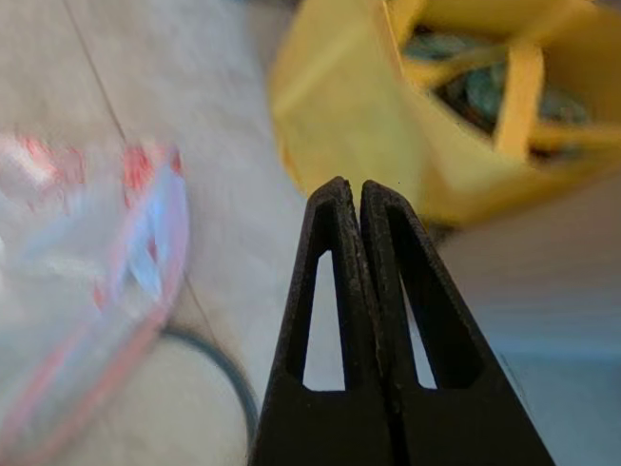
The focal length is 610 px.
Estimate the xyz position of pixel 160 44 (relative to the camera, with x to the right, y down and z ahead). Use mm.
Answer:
(-173, -217, 698)

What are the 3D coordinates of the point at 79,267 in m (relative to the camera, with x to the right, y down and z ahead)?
(-0.188, 0.028, 0.498)

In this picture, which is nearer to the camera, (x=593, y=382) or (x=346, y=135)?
(x=346, y=135)

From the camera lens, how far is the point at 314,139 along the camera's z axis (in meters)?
0.64

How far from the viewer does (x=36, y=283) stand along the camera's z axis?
520 millimetres

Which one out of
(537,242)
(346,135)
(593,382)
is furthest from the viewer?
(593,382)

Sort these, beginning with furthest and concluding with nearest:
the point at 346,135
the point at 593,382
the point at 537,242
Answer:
1. the point at 593,382
2. the point at 346,135
3. the point at 537,242

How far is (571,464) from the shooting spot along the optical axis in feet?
2.34

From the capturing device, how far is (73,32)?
0.68 m

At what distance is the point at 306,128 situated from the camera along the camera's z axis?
63.4cm

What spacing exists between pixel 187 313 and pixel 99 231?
0.704 ft

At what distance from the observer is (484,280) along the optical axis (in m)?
0.52

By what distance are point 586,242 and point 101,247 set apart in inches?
13.69

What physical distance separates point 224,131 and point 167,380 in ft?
0.93

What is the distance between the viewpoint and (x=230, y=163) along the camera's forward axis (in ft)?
2.29

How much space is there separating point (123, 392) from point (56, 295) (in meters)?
0.18

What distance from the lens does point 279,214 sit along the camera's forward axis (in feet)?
2.30

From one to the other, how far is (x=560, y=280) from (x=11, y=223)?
1.510 ft

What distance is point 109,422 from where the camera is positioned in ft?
2.08

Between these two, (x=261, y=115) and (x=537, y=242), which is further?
(x=261, y=115)

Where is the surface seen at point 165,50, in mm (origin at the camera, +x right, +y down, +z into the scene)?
(-166, -210, 699)

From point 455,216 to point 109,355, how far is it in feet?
1.20

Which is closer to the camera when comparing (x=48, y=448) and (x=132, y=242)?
(x=132, y=242)
